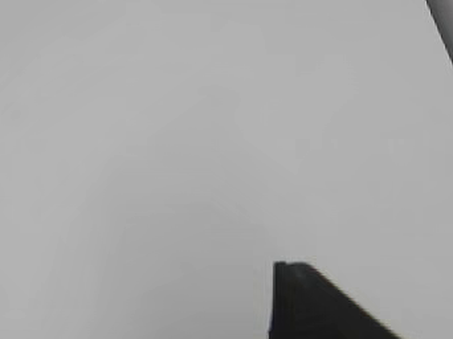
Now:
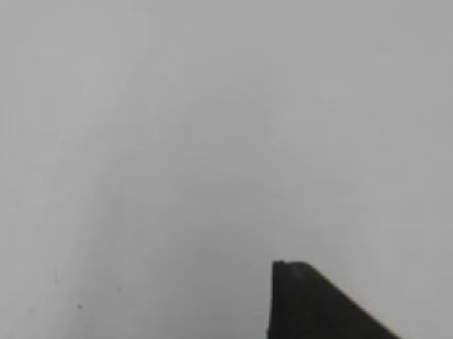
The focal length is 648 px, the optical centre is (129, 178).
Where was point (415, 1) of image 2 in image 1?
out of view
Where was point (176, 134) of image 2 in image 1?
[75, 18]
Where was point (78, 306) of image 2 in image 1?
[22, 115]
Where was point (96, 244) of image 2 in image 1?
[29, 82]
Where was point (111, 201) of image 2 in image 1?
[36, 59]
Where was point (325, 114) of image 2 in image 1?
out of view
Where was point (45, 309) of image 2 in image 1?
[1, 119]
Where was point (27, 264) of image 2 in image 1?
out of view
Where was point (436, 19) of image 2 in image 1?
out of view
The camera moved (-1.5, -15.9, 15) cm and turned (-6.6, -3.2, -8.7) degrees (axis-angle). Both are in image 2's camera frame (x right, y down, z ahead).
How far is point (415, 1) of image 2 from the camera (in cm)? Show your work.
Same point in image 1: out of view, so can't triangulate
Depth by eye ≈ 37.7 cm
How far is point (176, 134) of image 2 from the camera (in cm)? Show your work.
Same point in image 1: (75, 18)
Lens distortion: small
Corrected for the turn = (75, 18) rotated by (6.6, 3.2, 8.7) degrees = (141, -67)
Disparity in y = -67 − 134 = -201 px
Pixels from centre = -67 − 178 = -245 px
Depth = (focal length × move down − pixels from centre × move ahead) / disparity = (648 × (-15.9) − (-245) × 15) / (-201) = (-10303.2 − (-3675)) / (-201) = -6628.2 / (-201) = 33.0 cm
